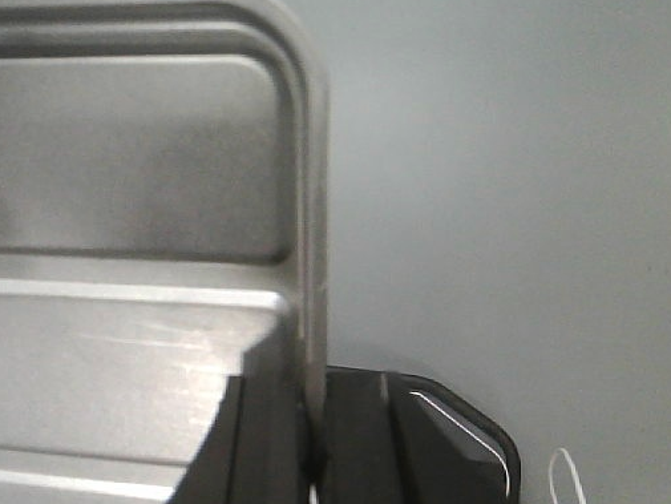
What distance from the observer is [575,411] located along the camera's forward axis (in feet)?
3.097

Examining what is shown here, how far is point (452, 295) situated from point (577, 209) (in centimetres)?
21.1

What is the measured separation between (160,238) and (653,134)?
1034 millimetres

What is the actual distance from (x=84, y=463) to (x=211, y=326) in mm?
50

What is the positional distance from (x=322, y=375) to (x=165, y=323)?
0.139ft

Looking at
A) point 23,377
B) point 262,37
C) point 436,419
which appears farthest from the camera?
point 436,419

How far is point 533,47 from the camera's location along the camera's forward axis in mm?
957

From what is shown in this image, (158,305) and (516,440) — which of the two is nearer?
(158,305)

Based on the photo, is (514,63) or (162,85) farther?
(514,63)

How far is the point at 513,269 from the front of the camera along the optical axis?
94.6 cm

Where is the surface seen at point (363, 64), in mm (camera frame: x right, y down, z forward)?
(42, -285, 1001)

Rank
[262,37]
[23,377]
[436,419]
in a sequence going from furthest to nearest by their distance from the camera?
[436,419] > [23,377] > [262,37]

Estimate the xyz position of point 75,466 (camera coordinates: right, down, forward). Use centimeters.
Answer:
(-6.2, 5.1, 15.6)

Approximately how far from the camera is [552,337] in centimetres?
93.8

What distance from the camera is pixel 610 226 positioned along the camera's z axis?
95.4 centimetres

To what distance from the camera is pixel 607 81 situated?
934 millimetres

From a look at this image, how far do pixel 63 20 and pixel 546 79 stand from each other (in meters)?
0.901

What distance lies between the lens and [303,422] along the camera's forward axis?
0.103 m

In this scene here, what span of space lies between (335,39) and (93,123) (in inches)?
42.04

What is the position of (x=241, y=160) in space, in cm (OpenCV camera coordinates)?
(-1.8, -1.8, 12.8)

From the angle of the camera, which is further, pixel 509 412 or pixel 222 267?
pixel 509 412

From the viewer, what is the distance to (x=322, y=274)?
0.128m

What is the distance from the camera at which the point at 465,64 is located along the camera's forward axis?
0.954 metres
